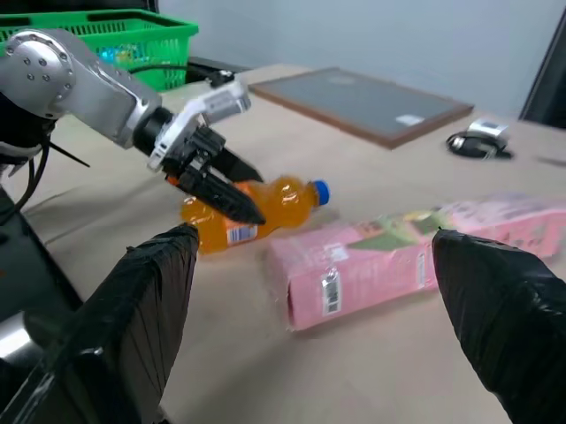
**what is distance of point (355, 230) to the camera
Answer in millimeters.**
Roughly 284 millimeters from the viewpoint.

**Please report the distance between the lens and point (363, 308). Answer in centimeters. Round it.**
Close to 28 centimeters.

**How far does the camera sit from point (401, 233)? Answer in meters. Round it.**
I'd estimate 0.28 meters.

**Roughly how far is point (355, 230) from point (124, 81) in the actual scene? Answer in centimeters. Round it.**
Around 23 centimeters, point to point.

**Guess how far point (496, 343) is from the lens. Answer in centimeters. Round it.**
Estimated at 7 centimeters.

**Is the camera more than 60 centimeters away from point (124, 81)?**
no

